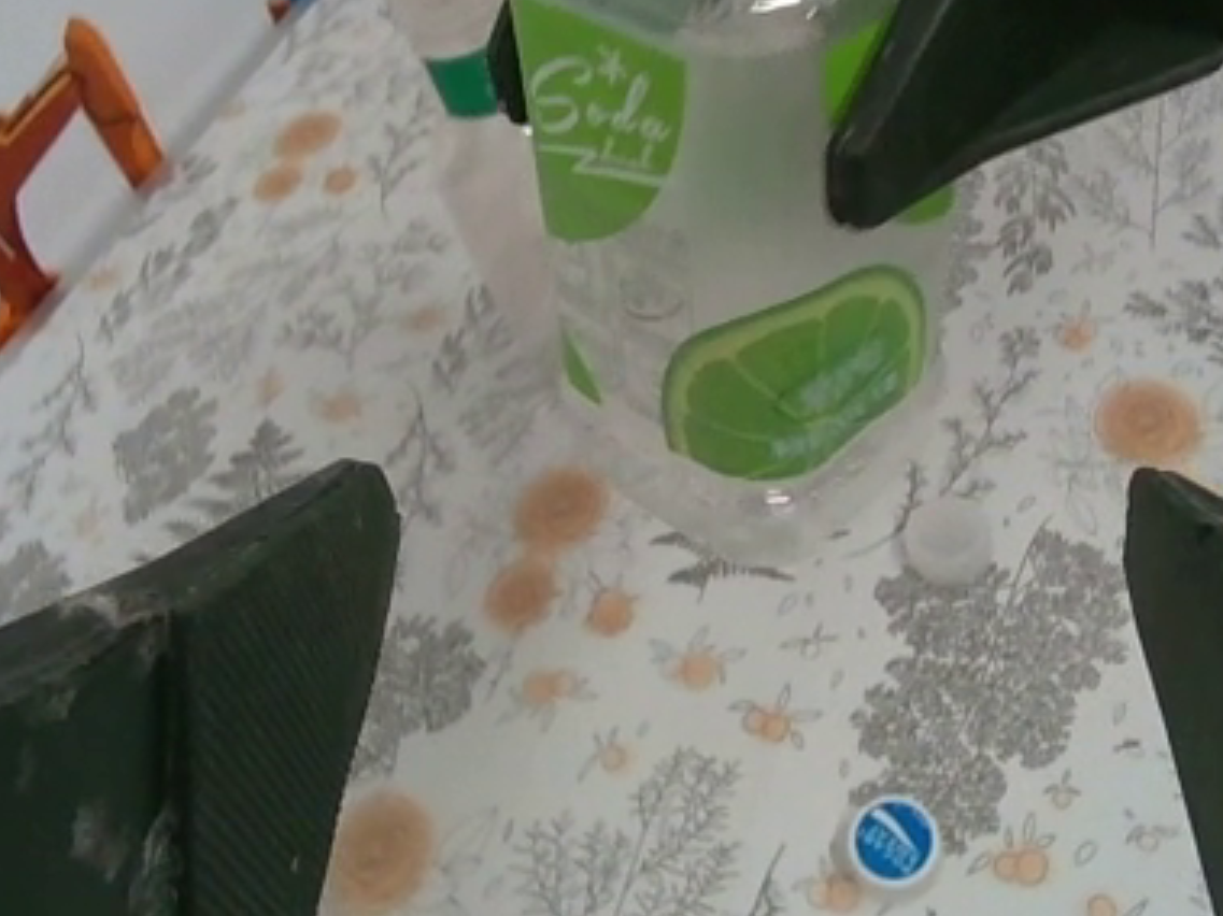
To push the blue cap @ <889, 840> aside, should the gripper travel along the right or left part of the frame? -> right
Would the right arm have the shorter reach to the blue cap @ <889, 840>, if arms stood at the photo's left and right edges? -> yes
